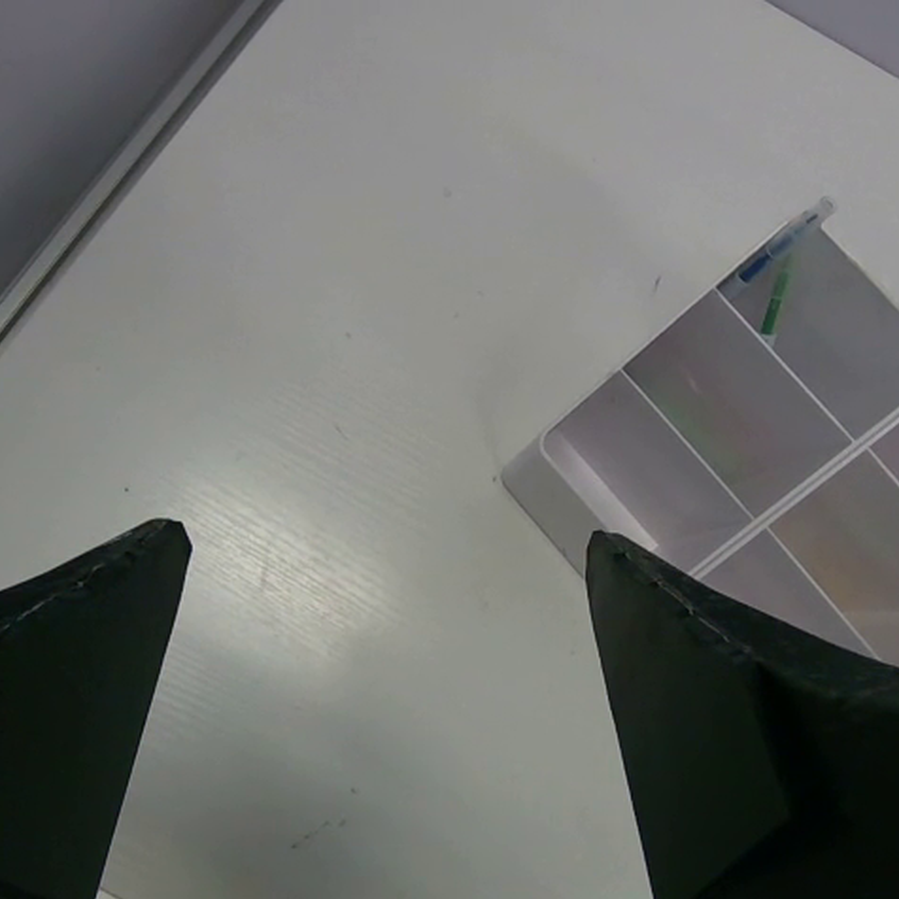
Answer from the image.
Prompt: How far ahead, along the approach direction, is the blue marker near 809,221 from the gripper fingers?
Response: ~0.197m

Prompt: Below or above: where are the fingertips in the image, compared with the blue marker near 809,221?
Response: below

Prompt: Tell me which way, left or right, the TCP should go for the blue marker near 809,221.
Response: right

